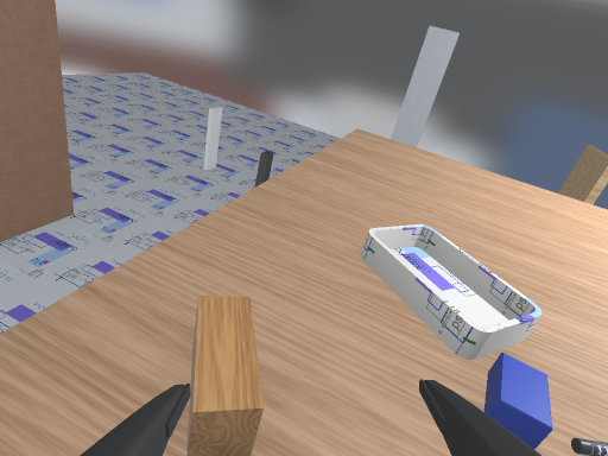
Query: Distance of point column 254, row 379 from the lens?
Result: approx. 19.1 centimetres
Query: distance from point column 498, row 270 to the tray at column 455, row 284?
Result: approx. 9.7 centimetres
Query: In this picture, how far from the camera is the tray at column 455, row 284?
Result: approx. 40.3 centimetres
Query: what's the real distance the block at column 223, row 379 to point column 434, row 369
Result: approx. 18.0 centimetres
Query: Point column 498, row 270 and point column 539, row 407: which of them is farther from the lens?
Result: point column 498, row 270
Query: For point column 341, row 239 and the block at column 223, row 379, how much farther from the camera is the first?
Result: approx. 25.3 centimetres
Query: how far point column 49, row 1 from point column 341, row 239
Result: approx. 176.8 centimetres
